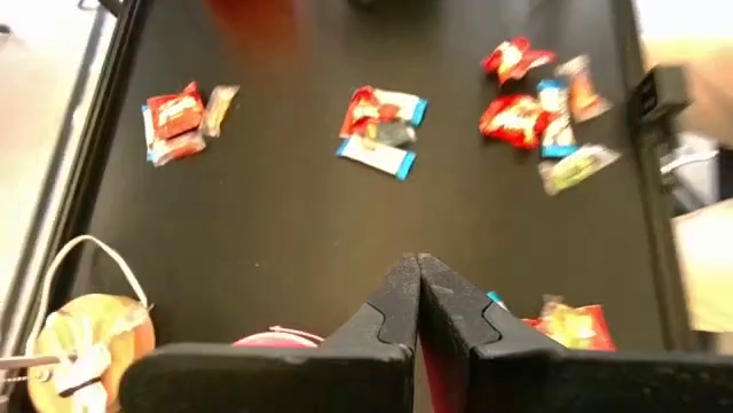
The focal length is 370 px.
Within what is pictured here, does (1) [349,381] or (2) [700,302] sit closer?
(1) [349,381]

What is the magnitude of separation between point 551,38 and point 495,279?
307 millimetres

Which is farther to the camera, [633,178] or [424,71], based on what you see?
[424,71]

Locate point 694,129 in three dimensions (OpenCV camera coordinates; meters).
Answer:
(0.351, -0.087, 0.397)

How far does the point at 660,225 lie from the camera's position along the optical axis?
37.4 centimetres

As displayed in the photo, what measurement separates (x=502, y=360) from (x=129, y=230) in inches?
22.07

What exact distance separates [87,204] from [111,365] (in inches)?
9.60

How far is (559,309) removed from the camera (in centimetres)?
37.0

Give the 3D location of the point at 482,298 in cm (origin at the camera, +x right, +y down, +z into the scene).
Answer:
(2.3, 1.8, 7.6)

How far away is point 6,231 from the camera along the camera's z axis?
1.667 meters

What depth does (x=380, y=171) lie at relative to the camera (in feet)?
1.472

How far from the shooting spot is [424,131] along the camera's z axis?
17.85 inches

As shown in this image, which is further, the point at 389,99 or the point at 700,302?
the point at 389,99

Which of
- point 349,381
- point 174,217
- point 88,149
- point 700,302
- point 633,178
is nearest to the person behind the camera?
point 349,381

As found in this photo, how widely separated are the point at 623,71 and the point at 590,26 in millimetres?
72

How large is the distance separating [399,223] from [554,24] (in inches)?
12.52

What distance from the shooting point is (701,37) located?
42.2 cm

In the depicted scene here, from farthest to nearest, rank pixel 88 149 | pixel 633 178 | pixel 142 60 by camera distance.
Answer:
pixel 142 60
pixel 88 149
pixel 633 178

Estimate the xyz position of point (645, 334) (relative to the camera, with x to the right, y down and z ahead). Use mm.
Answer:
(264, 119, 351)

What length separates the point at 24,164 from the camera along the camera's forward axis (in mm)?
1755

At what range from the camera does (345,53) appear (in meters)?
0.508

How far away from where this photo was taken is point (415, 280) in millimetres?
87

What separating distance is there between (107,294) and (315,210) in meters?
0.293
